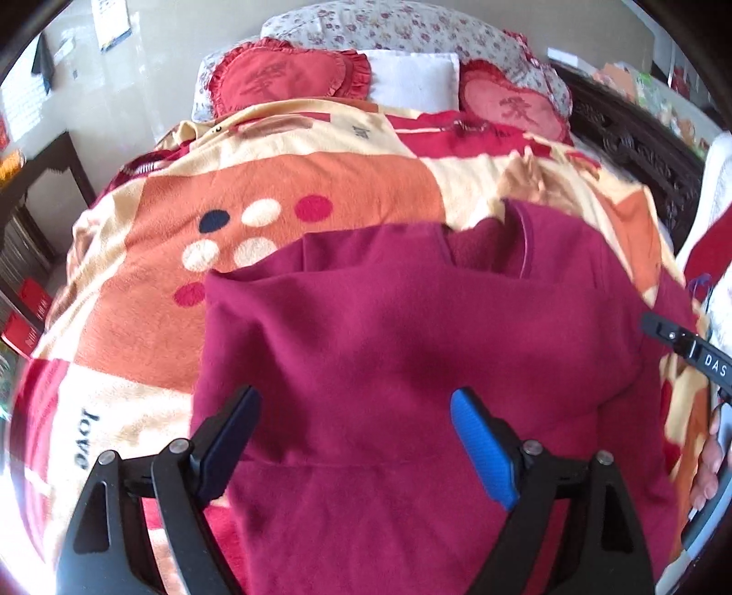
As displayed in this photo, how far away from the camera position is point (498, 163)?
263mm

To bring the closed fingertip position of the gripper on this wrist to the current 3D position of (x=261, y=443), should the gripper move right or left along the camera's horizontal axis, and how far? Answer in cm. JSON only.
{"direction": "left", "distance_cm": 5.1}

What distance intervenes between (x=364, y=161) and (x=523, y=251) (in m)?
0.175

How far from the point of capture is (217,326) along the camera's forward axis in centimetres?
16.7

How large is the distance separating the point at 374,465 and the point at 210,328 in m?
0.134

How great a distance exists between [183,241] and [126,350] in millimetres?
115

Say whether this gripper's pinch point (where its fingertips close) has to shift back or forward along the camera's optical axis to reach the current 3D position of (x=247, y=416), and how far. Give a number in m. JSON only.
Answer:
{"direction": "back", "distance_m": 0.036}

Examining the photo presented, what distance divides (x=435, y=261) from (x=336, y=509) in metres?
0.165

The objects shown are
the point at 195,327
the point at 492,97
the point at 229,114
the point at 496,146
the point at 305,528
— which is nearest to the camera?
the point at 305,528

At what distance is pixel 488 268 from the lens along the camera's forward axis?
186mm

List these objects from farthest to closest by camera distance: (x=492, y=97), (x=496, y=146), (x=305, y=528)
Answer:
(x=492, y=97) > (x=496, y=146) > (x=305, y=528)

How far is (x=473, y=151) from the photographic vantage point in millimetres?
287

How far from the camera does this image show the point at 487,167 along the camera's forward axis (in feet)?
0.825

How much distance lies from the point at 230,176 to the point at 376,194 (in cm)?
16.0

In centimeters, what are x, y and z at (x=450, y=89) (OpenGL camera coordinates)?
(26.8, 61.6, -55.8)

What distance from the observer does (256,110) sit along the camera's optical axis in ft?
1.111

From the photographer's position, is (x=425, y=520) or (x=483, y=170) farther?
(x=483, y=170)

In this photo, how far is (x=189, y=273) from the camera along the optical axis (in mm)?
218

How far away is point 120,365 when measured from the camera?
0.168 m

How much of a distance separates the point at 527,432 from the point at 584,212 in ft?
0.887

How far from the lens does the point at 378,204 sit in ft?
0.762

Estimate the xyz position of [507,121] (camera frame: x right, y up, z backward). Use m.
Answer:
(0.434, 0.542, -0.565)

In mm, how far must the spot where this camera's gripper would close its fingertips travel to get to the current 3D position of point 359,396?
26

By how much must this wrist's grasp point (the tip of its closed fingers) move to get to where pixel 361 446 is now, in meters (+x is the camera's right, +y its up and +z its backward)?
(0.004, -0.040, -0.013)

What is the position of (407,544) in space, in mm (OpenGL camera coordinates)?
(30, -129, -114)

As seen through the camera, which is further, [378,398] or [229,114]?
[229,114]
